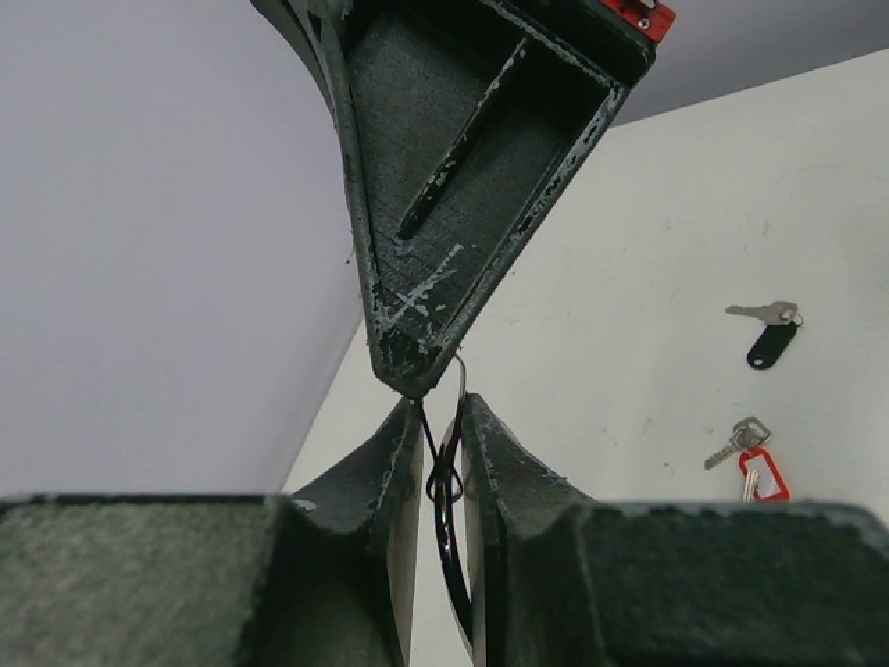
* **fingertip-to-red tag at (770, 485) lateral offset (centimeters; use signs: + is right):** 22.7
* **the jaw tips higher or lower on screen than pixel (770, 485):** higher
